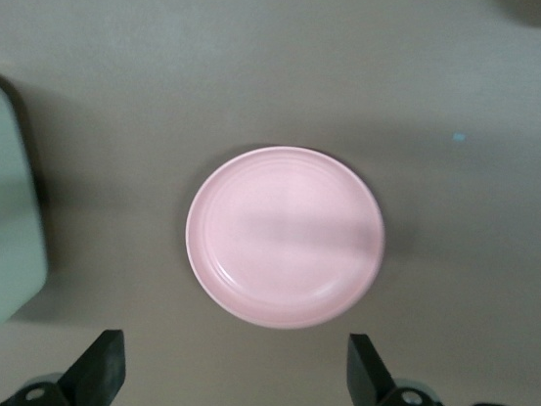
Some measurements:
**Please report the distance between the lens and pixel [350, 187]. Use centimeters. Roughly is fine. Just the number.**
38

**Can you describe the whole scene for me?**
Seen from above, an empty round pink plate rests on a smooth grey-beige surface with soft shadows. A pale green object with rounded corners is partly visible at the left edge. Two black gripper fingers reach in from the bottom corners.

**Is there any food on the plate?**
No, the plate is empty.

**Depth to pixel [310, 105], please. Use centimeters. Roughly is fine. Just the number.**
36

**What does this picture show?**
A round pink plate sits on a plain greyish surface, with part of a pale green object at the left edge and two dark gripper fingers at the bottom.

